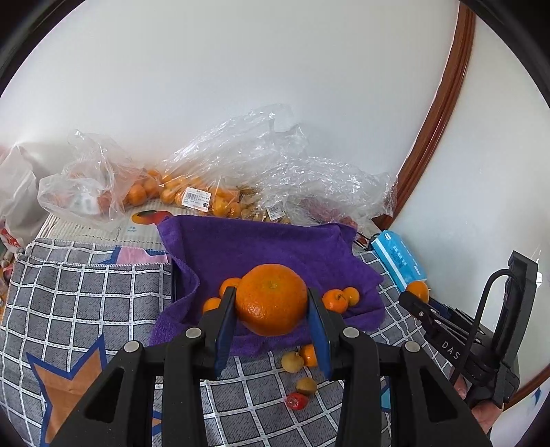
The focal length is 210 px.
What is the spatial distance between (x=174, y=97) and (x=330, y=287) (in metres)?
0.476

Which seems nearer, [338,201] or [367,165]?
[338,201]

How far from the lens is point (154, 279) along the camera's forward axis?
24.9cm

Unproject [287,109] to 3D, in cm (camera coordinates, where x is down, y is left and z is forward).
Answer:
(-28.8, -3.7, 40.6)

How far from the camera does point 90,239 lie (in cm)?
24.8

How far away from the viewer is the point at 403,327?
0.330 meters

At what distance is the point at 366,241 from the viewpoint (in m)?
0.530

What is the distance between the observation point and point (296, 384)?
0.207 m

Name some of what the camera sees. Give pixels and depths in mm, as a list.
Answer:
- small red fruit [297,401]: 182 mm

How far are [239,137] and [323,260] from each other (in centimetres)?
29.0

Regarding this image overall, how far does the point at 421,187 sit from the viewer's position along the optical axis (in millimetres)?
582

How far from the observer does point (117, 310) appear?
20.0 centimetres

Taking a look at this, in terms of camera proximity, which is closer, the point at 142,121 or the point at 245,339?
the point at 245,339

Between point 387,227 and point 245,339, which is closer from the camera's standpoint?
point 245,339

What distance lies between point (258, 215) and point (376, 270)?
29.4cm

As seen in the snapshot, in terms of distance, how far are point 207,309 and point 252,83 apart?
1.380ft

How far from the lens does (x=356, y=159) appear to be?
1.794 feet

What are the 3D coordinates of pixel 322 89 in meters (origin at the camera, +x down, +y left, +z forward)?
(-0.345, -0.120, 0.389)
